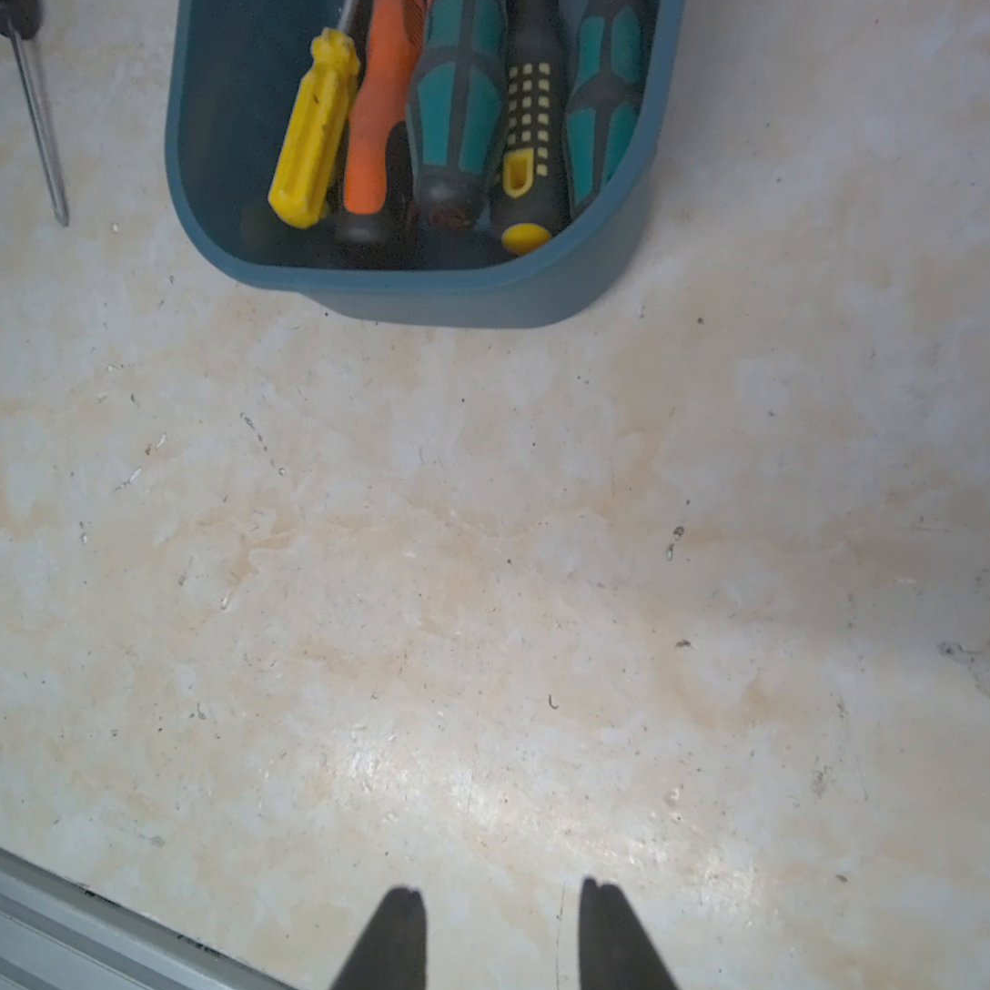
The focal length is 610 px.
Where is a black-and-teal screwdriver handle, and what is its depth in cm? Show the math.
Pixel: (452, 98)
Opposite edges: (409, 98), (503, 99)
Span in the image = sqrt((503 - 409)^2 + (99 - 98)^2) = 94 px
True span: about 2.9 cm
Depth = focal length * true span / span in the image = 610 * 2.9 / 94 = 18.8 cm
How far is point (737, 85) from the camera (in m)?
0.211
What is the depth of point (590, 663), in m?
0.224
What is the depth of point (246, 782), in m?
0.269
